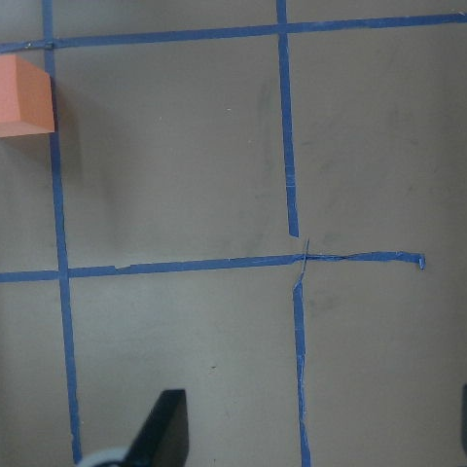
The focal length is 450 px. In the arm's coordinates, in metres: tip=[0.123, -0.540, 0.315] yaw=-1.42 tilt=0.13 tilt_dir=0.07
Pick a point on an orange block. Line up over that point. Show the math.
Orange block: at (12, 88)
Spot straight below the gripper: (299, 298)
Offset right in the picture ≈ -0.261 m
Offset up in the picture ≈ 0.205 m
Picture right, in the arm's axes = (cos(yaw), sin(yaw)) = (cos(-1.42), sin(-1.42)) = (0.150, -0.989)
Picture up, in the arm's axes = (-sin(yaw), cos(yaw)) = (0.989, 0.150)
Move = offset right × picture right + offset up × picture up = -0.261 × (0.150, -0.989) + 0.205 × (0.989, 0.150) = (0.164, 0.289) m
Goal = tip + move = (0.123, -0.540) + (0.164, 0.289) = (0.287, -0.251) m
Distance to move = √(0.164² + 0.289²) = 0.332 m
Lined up already (within 0.02 m)? 0.332 ≥ 0.02, so no
